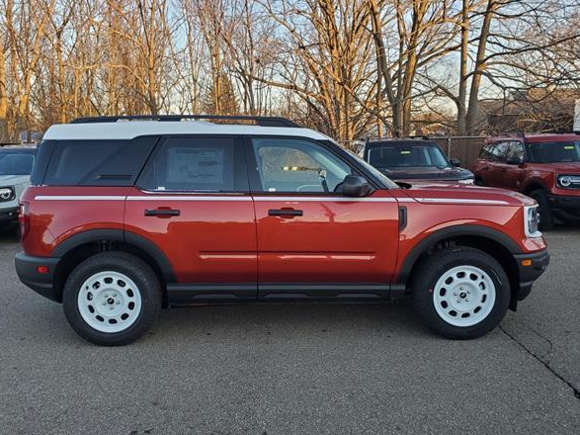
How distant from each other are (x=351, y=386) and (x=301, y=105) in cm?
1573

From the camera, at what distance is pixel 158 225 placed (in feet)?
12.6

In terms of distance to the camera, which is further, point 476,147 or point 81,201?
point 476,147

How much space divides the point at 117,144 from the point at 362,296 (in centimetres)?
253

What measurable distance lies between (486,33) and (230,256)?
606 inches

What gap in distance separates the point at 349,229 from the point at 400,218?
1.47 feet

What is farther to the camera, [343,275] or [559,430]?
[343,275]

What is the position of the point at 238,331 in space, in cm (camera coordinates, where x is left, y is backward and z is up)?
(48, -424, -107)

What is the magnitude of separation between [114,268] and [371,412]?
7.76 feet

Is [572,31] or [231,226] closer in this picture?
[231,226]

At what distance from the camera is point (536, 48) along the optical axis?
14.3 meters

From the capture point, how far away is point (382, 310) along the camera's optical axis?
15.6 feet

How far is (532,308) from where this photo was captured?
4.78 meters

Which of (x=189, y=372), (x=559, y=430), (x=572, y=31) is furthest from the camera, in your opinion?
(x=572, y=31)

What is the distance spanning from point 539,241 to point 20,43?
2462 cm

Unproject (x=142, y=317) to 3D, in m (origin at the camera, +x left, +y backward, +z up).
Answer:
(1.27, -3.89, -0.86)

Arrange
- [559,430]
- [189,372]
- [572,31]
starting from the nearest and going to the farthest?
[559,430] → [189,372] → [572,31]

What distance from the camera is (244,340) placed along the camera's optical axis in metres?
4.04

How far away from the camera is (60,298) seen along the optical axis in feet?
13.2

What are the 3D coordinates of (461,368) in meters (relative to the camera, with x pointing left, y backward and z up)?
(-1.31, -3.50, -1.15)

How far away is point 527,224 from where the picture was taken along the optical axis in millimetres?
4029

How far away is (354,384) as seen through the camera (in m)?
3.28

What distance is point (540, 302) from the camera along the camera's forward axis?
4.98 m
